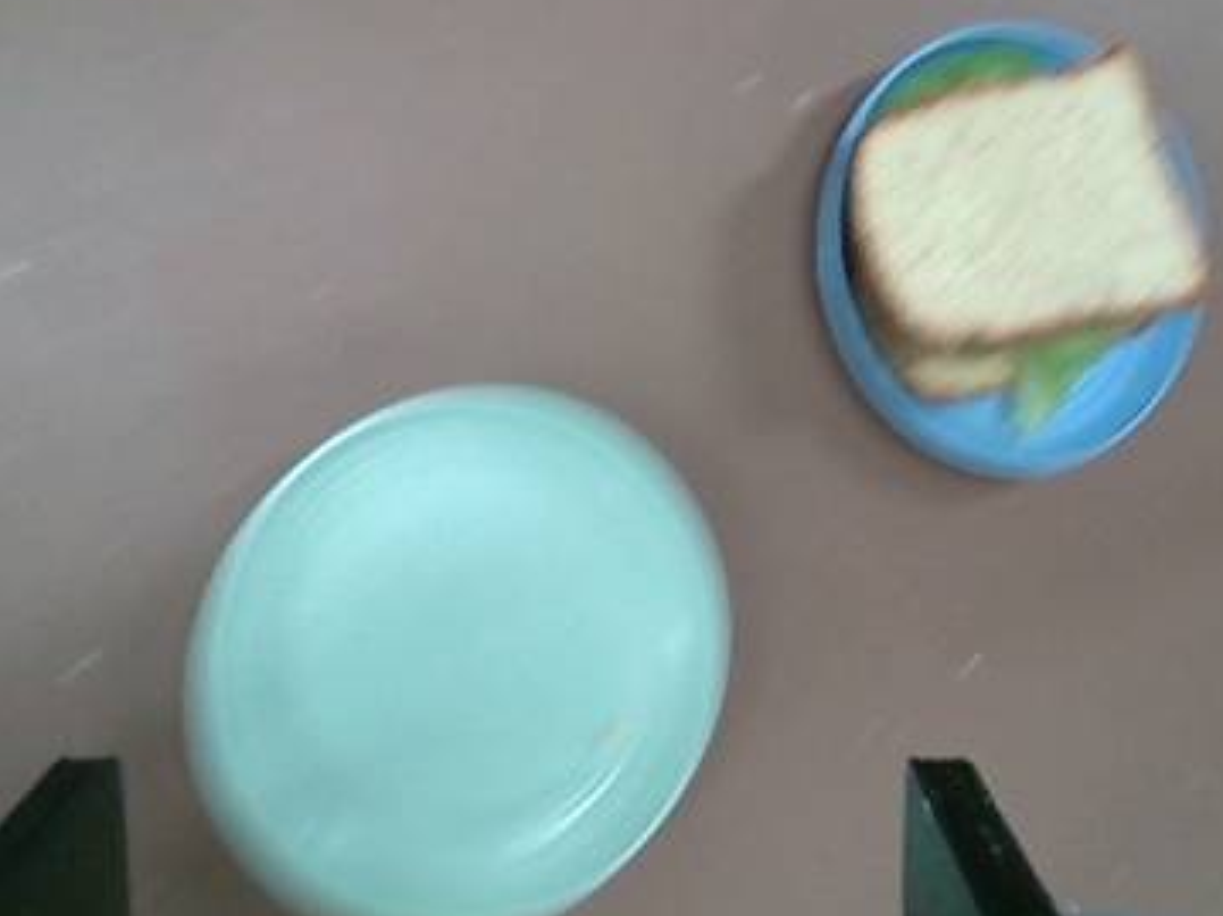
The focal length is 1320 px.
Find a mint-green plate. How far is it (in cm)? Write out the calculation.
Pixel: (461, 665)
Edge pixels: (277, 485), (638, 846)
Apparent span = sqrt((638 - 277)**2 + (846 - 485)**2) = 511 px
True span ~ 20.1 cm
Depth = focal length * true span / apparent span = 1320 * 20.1 / 511 = 51.9 cm
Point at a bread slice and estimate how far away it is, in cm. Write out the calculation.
Pixel: (1020, 212)
Edge pixels: (852, 254), (1173, 175)
Apparent span = sqrt((1173 - 852)**2 + (254 - 175)**2) = 331 px
True span ~ 14.1 cm
Depth = focal length * true span / apparent span = 1320 * 14.1 / 331 = 56.2 cm
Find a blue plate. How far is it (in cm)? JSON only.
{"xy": [976, 434], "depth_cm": 59.2}
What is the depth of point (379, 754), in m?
0.496
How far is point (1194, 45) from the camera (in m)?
0.665
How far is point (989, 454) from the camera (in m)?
0.588
